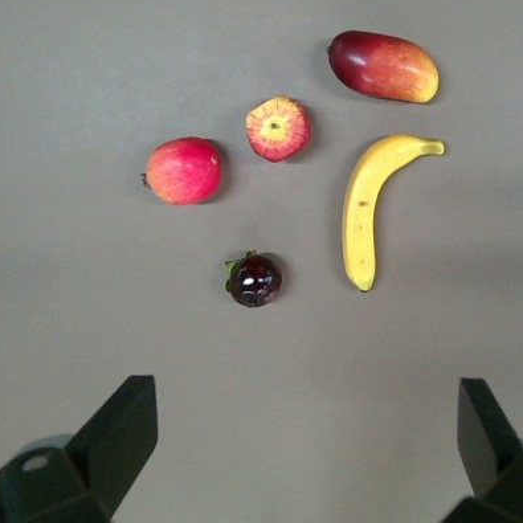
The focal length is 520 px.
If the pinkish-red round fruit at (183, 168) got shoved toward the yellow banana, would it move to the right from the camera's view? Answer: Yes
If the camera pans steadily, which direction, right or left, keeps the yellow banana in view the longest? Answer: Right
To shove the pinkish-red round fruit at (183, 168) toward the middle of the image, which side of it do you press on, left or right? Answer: Left
